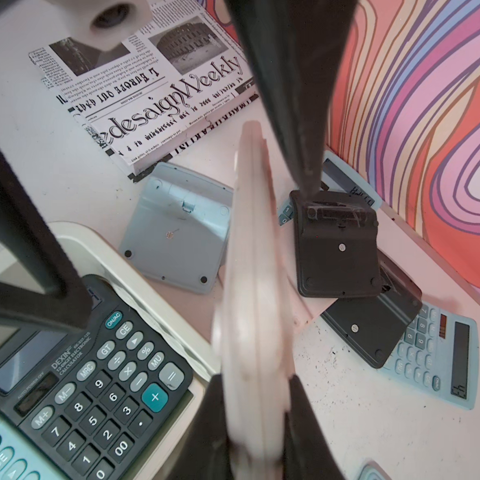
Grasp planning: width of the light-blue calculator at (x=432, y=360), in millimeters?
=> 110 mm
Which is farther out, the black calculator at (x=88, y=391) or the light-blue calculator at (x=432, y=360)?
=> The light-blue calculator
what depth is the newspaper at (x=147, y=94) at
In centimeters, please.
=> 35.5 cm
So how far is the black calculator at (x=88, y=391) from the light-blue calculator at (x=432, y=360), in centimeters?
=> 42.6 cm
